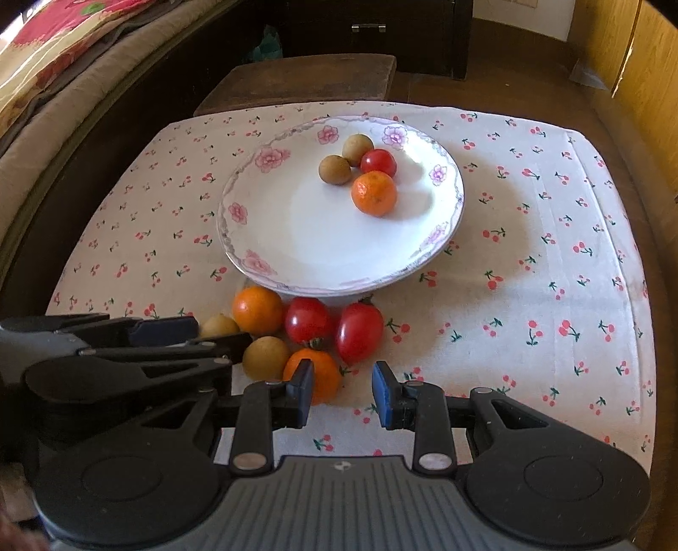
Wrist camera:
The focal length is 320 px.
Tell me the distance from the viewpoint to the spot at (93, 333). [inches] Format: JSON
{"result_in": 5.4}
Can you tell if the spot at (210, 437) is closer to the camera than the spot at (121, 350)? Format: JSON
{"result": true}
What is the true 3D distance from the spot at (193, 400) to the spot at (548, 203), in inches? Format: JSON
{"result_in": 11.3}
If you stretched a string from the spot at (93, 333) straight to the spot at (210, 437), how long would it be, in inches? Format: JSON
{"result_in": 4.8}
Estimate the distance from the camera to the spot at (193, 400). [inches] Format: JSON
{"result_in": 3.1}
Identify the one closer to the camera: the spot at (460, 359) or the spot at (207, 170). Format: JSON
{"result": "spot at (460, 359)"}
So how far away from us is the spot at (548, 203) in this picture, in inches? Format: JSON
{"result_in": 8.8}
How distant is the spot at (207, 170) from the spot at (460, 359), in inches? Format: JSON
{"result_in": 11.9}
